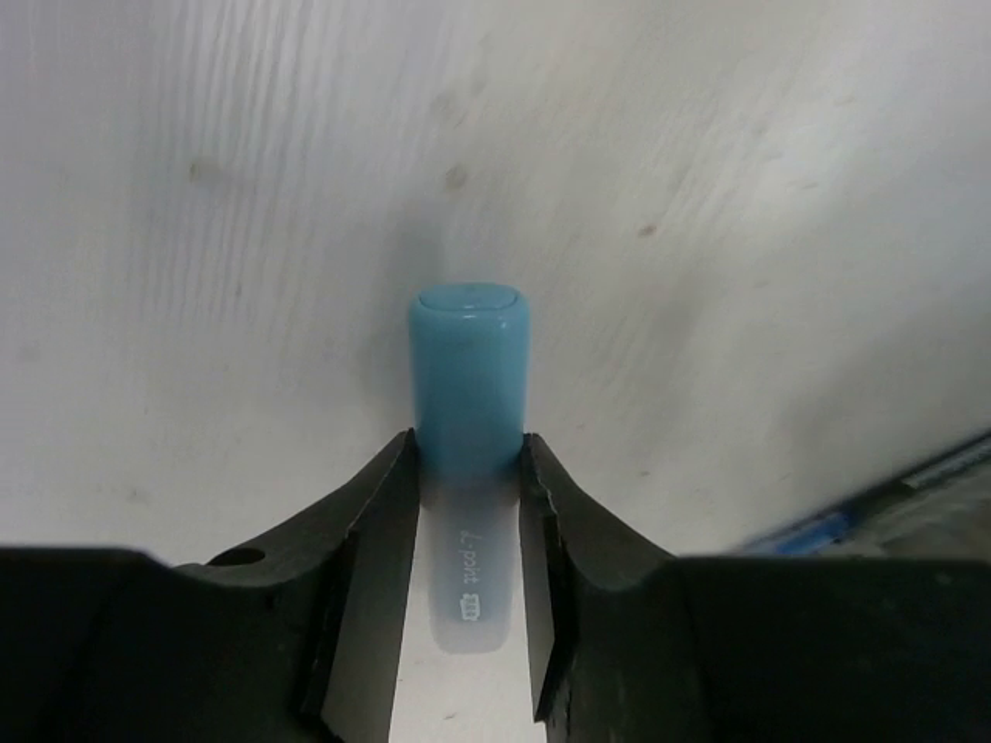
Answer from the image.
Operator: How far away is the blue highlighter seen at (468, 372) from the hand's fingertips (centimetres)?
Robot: The fingertips are 3 cm from the blue highlighter seen at (468, 372).
